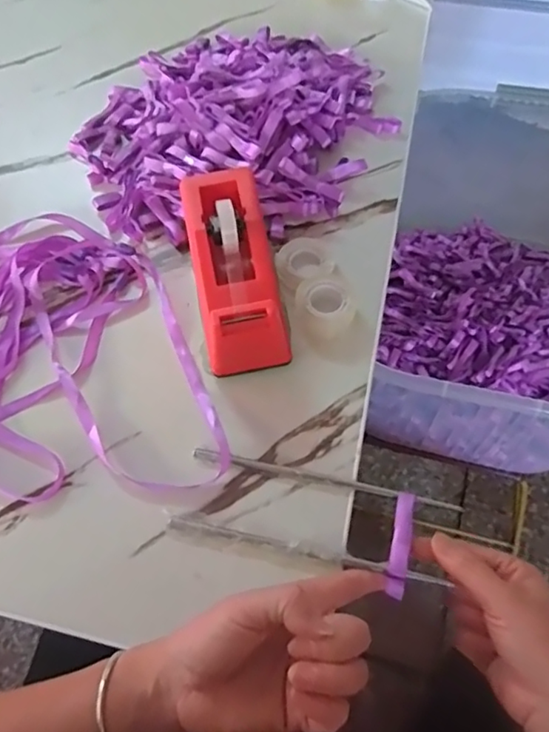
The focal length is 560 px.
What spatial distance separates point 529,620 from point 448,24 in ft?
5.076

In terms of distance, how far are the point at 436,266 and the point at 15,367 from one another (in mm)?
671

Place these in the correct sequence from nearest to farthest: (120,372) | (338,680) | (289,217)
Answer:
(338,680), (120,372), (289,217)

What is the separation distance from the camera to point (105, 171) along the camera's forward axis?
531mm

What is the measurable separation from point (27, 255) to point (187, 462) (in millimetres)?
237

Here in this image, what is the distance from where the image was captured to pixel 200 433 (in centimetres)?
40.5

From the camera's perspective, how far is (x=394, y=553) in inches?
14.13

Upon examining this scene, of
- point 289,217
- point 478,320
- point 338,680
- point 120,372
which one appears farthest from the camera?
point 478,320

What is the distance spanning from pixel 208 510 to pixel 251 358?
0.110m

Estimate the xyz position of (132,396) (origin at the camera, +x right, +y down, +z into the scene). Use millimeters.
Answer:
(-109, 23, 429)

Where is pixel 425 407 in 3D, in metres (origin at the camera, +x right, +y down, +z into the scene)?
(0.204, 0.056, 0.771)

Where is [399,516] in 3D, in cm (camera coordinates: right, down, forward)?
(8.2, 9.8, 37.1)

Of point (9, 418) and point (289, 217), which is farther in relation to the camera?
point (289, 217)

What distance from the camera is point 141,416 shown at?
0.419m

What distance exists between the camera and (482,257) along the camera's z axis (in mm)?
927

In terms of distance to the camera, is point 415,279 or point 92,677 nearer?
point 92,677

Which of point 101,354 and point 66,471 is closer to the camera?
point 66,471

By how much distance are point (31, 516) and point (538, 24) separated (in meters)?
1.610

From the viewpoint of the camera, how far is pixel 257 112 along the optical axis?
50.2 centimetres

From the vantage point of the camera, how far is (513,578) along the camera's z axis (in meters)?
0.346

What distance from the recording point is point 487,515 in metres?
1.095

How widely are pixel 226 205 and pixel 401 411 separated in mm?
455

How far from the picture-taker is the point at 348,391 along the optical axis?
422mm
